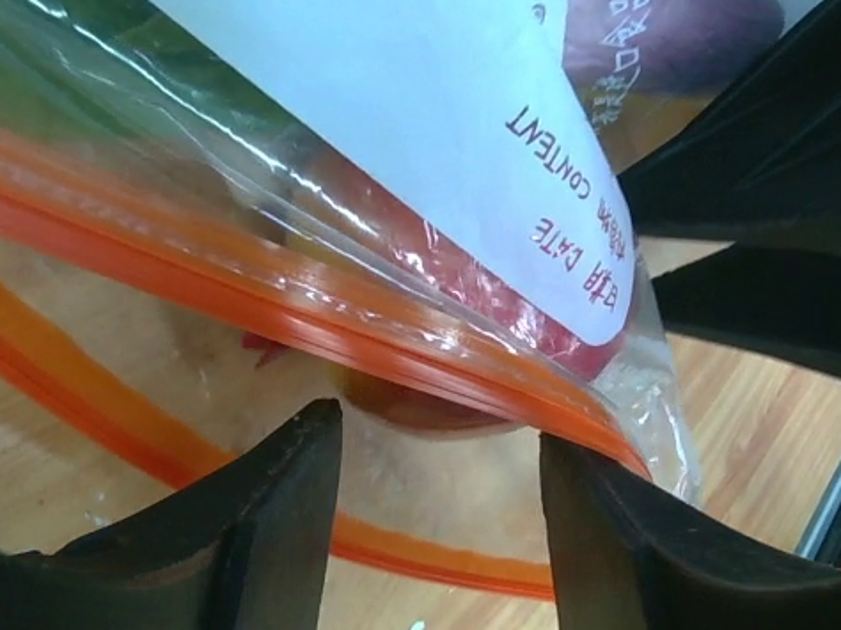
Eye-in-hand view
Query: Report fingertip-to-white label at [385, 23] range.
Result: ~8.6 centimetres
